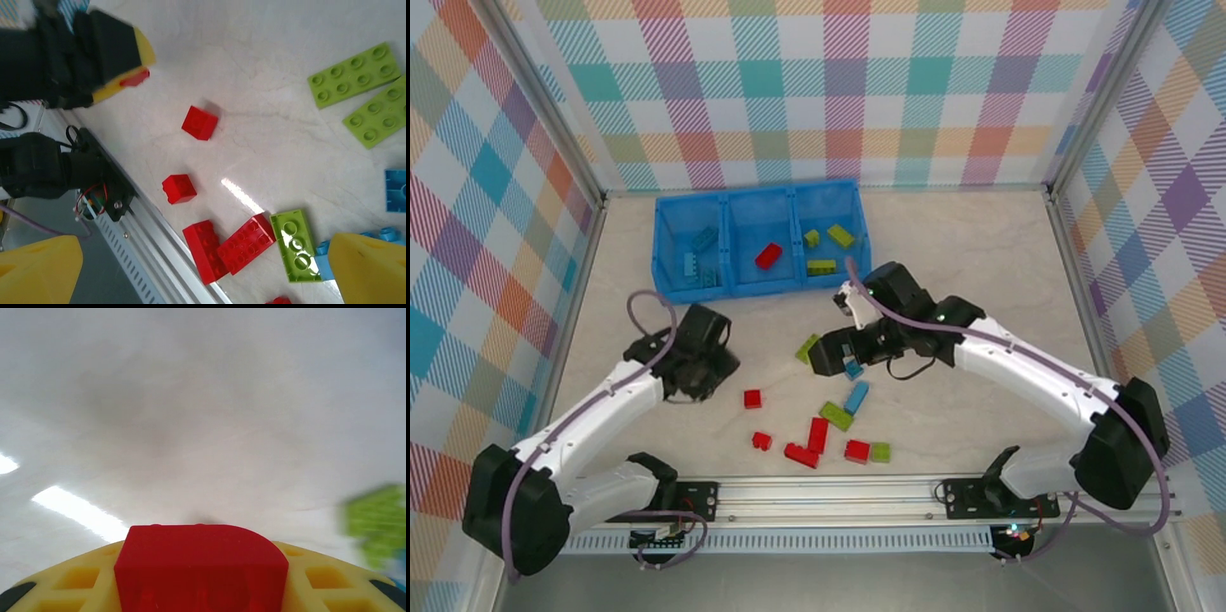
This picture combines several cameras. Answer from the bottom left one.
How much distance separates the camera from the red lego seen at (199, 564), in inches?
2.5 in.
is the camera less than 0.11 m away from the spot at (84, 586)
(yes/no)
Yes.
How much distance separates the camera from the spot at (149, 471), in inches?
6.2 in.
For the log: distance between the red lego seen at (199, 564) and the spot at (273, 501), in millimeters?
139 mm.
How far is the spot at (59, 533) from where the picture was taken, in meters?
0.148 m.
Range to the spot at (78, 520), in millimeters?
150 mm.
